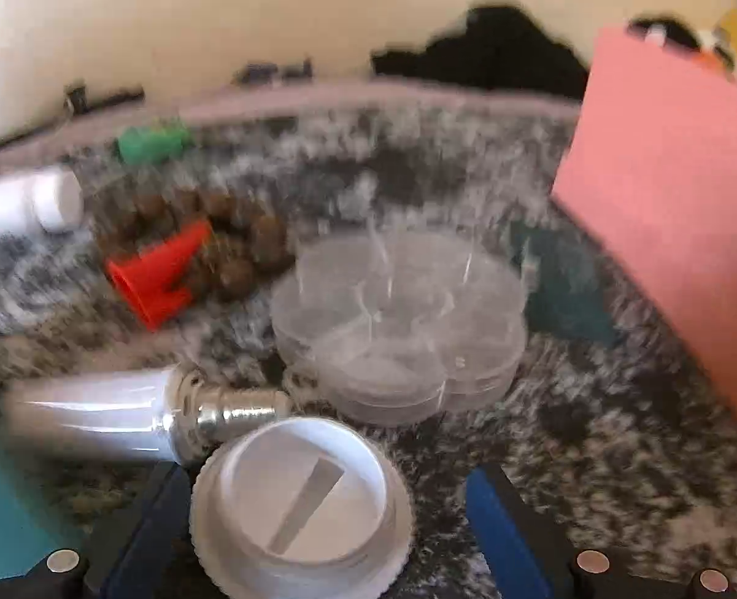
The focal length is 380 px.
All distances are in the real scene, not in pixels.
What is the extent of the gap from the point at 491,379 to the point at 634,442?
0.062m

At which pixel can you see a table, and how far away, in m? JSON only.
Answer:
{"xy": [605, 433], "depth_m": 0.134}

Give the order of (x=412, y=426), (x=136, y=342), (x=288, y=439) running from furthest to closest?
(x=136, y=342), (x=412, y=426), (x=288, y=439)

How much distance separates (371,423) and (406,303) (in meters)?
0.050

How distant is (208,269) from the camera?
7.03 inches

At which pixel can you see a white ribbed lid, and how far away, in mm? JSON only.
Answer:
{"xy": [301, 519], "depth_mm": 90}

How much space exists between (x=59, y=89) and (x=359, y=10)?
442 millimetres

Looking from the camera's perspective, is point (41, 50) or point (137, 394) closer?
point (137, 394)

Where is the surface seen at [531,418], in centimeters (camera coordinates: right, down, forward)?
(5.7, 4.0, 13.8)

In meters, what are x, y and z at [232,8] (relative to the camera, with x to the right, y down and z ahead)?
(-0.168, -0.395, 0.465)

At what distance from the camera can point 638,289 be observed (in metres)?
0.201

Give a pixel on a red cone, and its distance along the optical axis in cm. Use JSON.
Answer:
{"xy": [160, 274], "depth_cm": 15.9}

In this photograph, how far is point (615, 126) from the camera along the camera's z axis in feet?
0.717

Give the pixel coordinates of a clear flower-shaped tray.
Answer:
(399, 323)

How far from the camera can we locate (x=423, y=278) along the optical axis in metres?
0.176

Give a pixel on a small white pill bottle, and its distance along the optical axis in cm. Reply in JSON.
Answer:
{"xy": [19, 209], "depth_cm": 18.8}

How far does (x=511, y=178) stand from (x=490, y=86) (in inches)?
11.46

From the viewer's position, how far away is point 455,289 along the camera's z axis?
6.76 inches

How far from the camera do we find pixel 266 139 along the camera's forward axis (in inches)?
12.53

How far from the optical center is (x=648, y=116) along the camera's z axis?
19.1 centimetres

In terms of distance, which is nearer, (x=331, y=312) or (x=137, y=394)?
(x=137, y=394)

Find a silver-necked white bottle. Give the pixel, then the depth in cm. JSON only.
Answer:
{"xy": [132, 412], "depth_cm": 10.6}

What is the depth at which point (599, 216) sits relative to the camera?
23.8 cm
